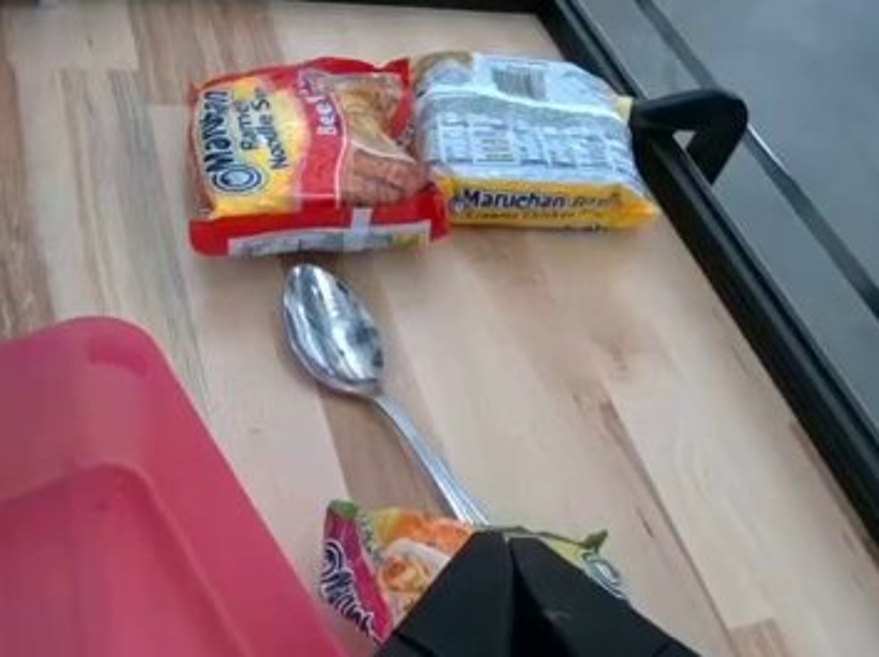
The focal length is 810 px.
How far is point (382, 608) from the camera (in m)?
0.226
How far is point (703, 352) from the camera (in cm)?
40.6
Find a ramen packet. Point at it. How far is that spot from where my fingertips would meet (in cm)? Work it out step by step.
Where the fingertips would meet: pixel (513, 572), depth ≈ 10.9 cm
Ramen packet: pixel (314, 182), depth ≈ 34.7 cm
Forward = object depth - fingertip depth = 34.7 - 10.9 = 23.8 cm
Right of the fingertips ≈ -6.2 cm
Down from the fingertips ≈ -12.6 cm
Total distance = sqrt(forward^2 + right^2 + down^2) = sqrt(23.8^2 + (-6.2)^2 + (-12.6)^2) = 27.6 cm
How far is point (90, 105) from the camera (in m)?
0.400
